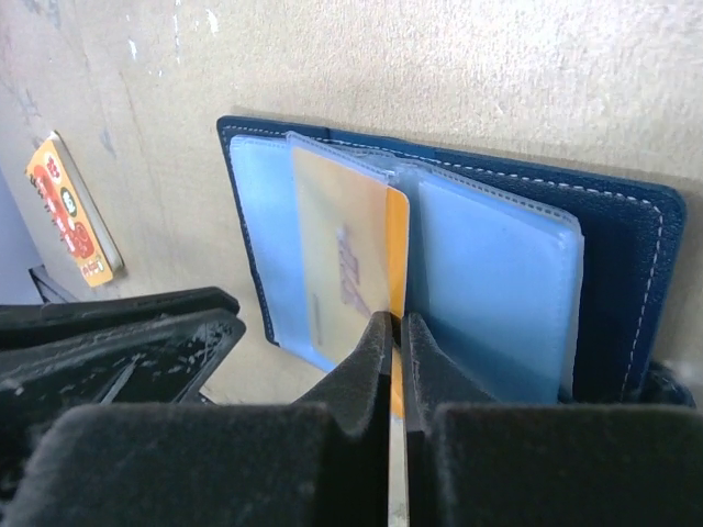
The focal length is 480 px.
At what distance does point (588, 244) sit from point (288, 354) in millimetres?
166

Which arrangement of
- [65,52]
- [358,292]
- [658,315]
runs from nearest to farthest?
[658,315], [358,292], [65,52]

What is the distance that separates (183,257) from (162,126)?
75 millimetres

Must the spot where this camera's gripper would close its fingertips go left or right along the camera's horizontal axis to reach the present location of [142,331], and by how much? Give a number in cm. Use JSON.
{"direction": "left", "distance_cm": 8.2}

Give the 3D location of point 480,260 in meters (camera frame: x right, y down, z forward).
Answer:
(0.032, -0.001, 0.114)

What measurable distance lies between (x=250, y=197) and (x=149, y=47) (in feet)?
0.29

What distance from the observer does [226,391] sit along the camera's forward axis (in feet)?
1.04

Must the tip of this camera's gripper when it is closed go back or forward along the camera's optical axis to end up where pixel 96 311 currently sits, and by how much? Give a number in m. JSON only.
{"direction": "forward", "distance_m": 0.026}

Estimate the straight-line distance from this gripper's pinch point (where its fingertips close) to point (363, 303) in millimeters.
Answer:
14

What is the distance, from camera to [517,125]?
0.11 metres

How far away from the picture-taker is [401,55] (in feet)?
0.40

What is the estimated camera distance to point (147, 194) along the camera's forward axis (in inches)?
11.06

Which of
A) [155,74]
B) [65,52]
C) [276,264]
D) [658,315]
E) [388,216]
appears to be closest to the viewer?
[658,315]

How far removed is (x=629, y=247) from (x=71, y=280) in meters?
0.55

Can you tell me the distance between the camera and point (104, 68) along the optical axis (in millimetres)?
256

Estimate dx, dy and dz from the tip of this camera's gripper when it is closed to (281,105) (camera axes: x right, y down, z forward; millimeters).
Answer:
(-38, -71, 16)

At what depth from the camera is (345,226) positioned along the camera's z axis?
5.83 inches

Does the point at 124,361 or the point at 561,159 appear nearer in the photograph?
the point at 561,159

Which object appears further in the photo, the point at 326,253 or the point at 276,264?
the point at 276,264

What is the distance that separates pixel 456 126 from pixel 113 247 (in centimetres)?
31.2

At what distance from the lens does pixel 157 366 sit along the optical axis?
0.17 meters

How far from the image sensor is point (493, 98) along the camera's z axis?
108 mm

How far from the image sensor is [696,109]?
7.9cm

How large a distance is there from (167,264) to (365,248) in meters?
0.19

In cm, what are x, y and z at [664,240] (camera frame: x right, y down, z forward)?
(6.1, -0.4, 8.7)

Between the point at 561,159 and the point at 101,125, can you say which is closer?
the point at 561,159

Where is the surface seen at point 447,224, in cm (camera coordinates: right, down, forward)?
(2.4, -1.0, 11.8)
